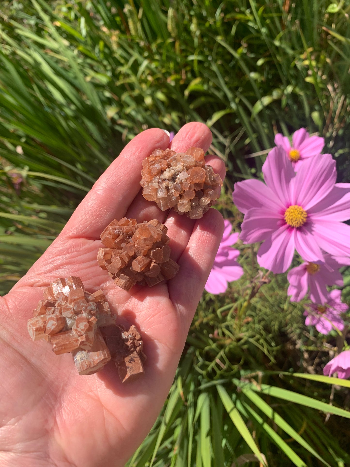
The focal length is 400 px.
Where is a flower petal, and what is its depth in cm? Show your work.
Position in the image: (279, 175)
Edges: (273, 148), (286, 206)
Size in the image = √((286 − 273)² + (206 − 148)²) = 59 px
True size ≈ 3.9 cm
Depth = focal length × true size ÷ size in the image = 400 × 3.9 ÷ 59 = 26.4 cm
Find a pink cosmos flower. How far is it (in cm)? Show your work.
Position in the image: (225, 263)
Edges: (217, 293), (231, 225)
Size in the image = √((231 − 217)² + (293 − 225)²) = 69 px
True size ≈ 5.4 cm
Depth = focal length × true size ÷ size in the image = 400 × 5.4 ÷ 69 = 31.3 cm
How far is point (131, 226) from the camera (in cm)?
27.0
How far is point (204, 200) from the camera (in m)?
0.281
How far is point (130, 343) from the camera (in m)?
0.245
